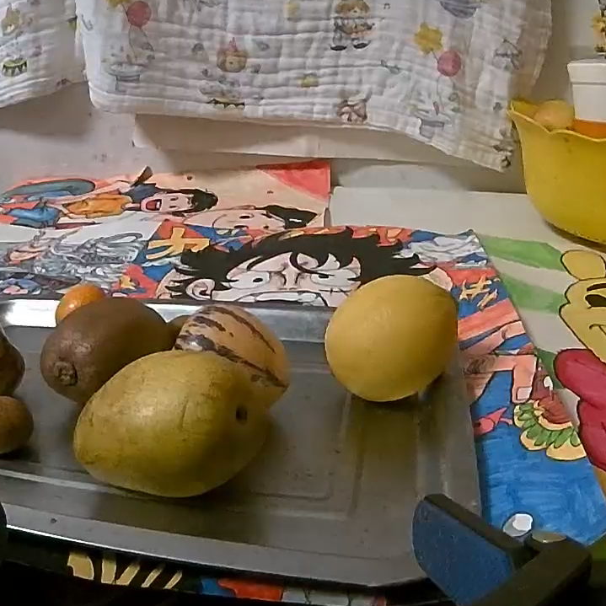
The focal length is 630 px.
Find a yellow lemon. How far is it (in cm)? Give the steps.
Location: (389, 336)
Edge pixels: (324, 338), (458, 338)
Size in the image = 458 - 324 = 134 px
Real size ≈ 6.1 cm
Distance from the camera = focal length × real size / size in the image = 630 × 6.1 / 134 = 28.7 cm
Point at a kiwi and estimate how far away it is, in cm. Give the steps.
Location: (101, 349)
Edge pixels: (43, 378), (153, 310)
Size in the image = √((153 - 43)² + (378 - 310)²) = 129 px
Real size ≈ 6.1 cm
Distance from the camera = focal length × real size / size in the image = 630 × 6.1 / 129 = 29.8 cm
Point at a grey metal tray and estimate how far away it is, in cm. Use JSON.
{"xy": [371, 484], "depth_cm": 23.6}
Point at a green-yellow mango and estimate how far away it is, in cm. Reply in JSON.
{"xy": [173, 424], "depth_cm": 21.1}
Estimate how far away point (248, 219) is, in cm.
56.5
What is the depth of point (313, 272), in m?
0.434
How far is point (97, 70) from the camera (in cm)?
57.2
